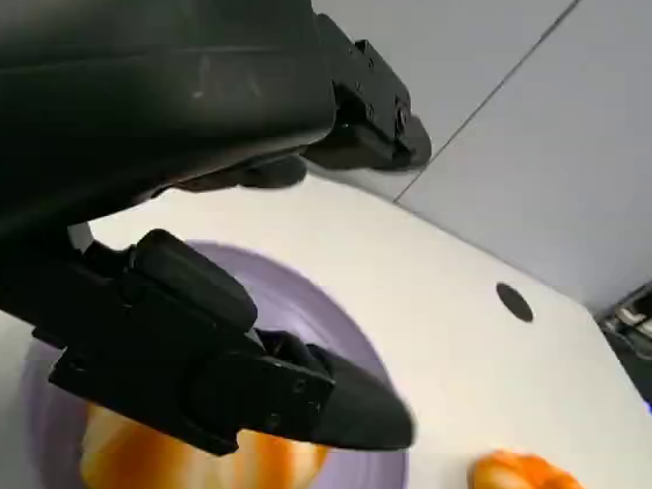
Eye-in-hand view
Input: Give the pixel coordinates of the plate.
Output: (314, 317)
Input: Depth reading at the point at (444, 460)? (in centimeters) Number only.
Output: 28.5
